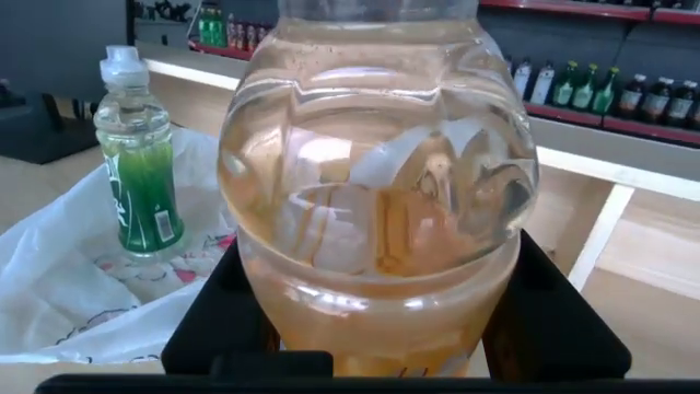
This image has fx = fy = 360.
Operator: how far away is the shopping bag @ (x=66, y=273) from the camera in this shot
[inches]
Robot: 14.8 inches, roughly.
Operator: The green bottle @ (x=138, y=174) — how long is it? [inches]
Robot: Around 8.5 inches, longest side.
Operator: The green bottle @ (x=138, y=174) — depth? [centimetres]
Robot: About 36.6 centimetres.
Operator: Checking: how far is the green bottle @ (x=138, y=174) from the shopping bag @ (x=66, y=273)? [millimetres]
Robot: Approximately 131 millimetres.
